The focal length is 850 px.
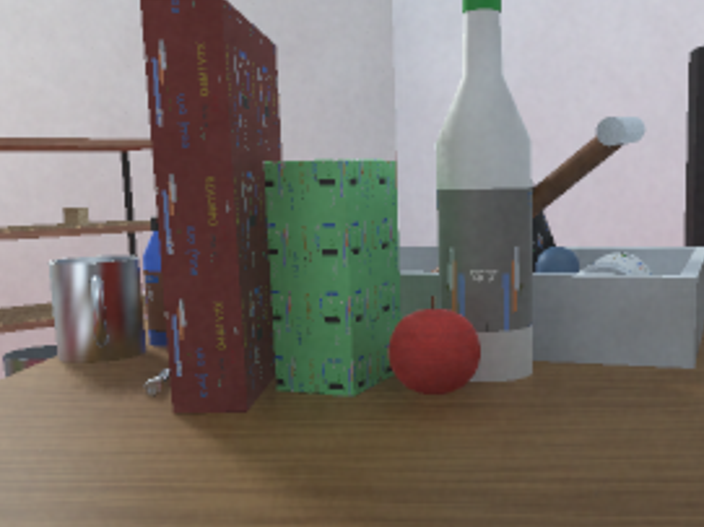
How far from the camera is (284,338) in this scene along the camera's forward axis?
653 millimetres

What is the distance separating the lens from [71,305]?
800 mm

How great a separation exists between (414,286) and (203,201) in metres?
0.245

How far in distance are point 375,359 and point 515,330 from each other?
112 millimetres

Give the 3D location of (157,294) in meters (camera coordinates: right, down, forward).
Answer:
(-0.191, 0.032, 0.865)

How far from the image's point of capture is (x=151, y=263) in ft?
2.834

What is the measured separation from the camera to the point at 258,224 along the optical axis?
0.668m

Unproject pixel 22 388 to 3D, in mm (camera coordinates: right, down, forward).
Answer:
(-265, 102, 712)

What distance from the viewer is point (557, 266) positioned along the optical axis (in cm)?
81.3

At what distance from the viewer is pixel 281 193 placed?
640 millimetres

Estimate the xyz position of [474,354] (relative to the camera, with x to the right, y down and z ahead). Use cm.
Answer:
(8.9, 6.6, 60.9)

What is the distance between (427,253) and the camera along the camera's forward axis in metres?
1.065

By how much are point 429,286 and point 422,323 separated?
15.7cm

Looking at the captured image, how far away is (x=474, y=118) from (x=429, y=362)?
0.190 m

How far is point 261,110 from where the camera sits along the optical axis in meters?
0.697

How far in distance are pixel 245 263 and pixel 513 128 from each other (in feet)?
0.738

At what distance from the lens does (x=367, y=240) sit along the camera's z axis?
649 millimetres
